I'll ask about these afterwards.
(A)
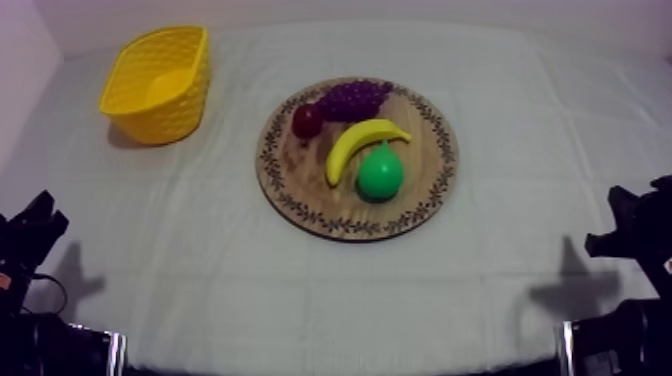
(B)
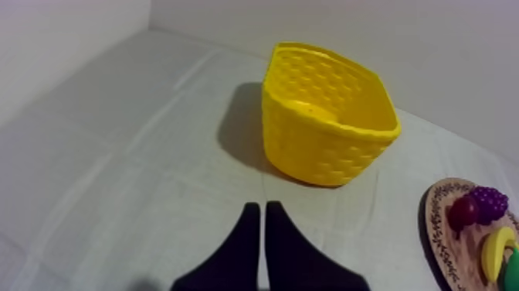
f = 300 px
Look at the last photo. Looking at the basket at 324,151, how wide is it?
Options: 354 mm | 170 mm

170 mm

